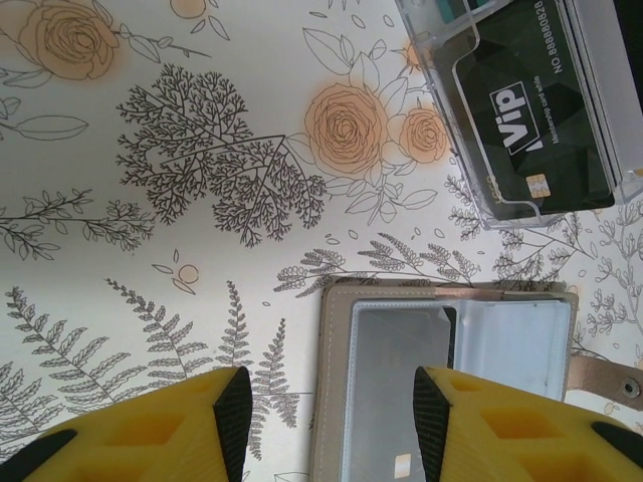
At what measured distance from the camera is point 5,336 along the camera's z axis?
0.429ft

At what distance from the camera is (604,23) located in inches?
5.82

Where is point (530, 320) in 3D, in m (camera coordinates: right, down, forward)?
(0.107, 0.041, 0.203)

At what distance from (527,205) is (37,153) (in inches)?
7.93

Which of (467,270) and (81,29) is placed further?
(467,270)

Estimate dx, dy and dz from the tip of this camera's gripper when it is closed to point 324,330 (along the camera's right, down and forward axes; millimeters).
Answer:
(-2, 4, 75)

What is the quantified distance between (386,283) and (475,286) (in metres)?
0.06

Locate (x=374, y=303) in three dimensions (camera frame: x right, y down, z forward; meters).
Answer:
(0.022, 0.028, 0.176)

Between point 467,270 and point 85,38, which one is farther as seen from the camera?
point 467,270

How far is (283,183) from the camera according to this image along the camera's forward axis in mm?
164

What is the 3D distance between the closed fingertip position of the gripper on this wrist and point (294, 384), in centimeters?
8.4

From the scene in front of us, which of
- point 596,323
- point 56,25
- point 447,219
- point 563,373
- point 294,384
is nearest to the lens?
point 56,25

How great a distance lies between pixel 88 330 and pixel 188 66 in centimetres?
10.4

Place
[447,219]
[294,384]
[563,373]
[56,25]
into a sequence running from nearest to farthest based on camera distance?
[56,25], [294,384], [447,219], [563,373]

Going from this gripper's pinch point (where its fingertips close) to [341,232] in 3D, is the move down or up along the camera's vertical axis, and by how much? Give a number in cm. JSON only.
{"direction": "up", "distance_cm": 3.8}

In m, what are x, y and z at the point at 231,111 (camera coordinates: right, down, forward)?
(-0.037, -0.051, 0.154)

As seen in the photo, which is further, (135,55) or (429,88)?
(429,88)

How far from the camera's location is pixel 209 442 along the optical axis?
0.213ft

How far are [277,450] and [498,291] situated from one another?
0.442 ft

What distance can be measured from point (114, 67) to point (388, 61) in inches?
4.48

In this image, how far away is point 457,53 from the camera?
0.18 metres

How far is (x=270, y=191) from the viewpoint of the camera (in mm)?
162

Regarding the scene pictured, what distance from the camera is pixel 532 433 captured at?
67 millimetres

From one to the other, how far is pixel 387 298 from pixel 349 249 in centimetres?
2.9

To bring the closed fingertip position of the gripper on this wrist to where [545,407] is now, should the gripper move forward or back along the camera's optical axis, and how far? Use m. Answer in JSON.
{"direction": "back", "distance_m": 0.026}

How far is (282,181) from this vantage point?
0.16 metres

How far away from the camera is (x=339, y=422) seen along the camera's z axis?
0.17 metres
